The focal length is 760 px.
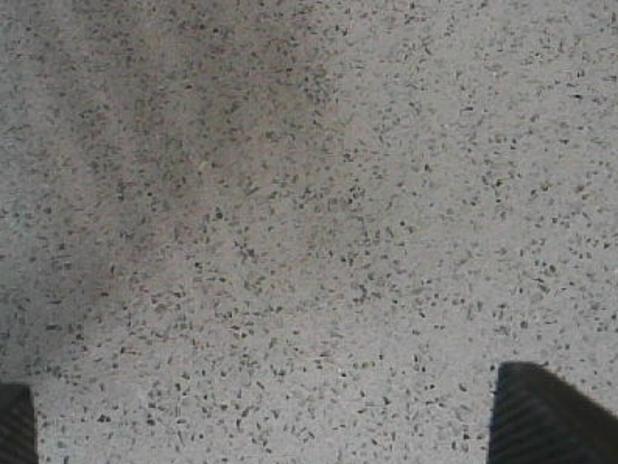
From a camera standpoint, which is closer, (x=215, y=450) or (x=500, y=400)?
(x=500, y=400)

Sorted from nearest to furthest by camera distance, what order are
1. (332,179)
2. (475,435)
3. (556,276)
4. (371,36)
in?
(475,435) < (556,276) < (332,179) < (371,36)

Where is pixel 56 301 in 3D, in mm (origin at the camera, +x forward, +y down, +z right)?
(283, 26, -94)

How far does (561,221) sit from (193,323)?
0.140 m

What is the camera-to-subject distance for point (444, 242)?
11.22 inches

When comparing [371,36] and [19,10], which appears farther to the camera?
[19,10]

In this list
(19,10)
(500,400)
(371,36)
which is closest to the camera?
(500,400)

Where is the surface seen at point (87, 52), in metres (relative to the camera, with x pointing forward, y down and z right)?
(0.342, -0.081, -0.100)

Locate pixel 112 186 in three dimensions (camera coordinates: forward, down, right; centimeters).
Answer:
(30.7, -1.9, -7.9)

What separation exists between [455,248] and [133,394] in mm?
127

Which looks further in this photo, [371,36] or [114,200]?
[371,36]

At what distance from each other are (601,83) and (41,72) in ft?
0.787

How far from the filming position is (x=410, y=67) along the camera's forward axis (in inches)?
12.84

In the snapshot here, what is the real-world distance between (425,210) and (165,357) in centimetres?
11.1

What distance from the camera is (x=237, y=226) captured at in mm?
294

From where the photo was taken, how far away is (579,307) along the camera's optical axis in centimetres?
27.0

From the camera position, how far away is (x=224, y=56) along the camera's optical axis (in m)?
0.336

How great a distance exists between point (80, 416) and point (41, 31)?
18.5cm

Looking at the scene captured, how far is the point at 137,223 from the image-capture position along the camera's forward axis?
0.297 meters

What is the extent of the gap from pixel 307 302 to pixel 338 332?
0.63 inches

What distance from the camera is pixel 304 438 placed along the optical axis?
0.830 feet

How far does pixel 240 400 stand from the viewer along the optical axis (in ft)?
0.853

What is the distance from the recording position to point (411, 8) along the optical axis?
34.2 centimetres
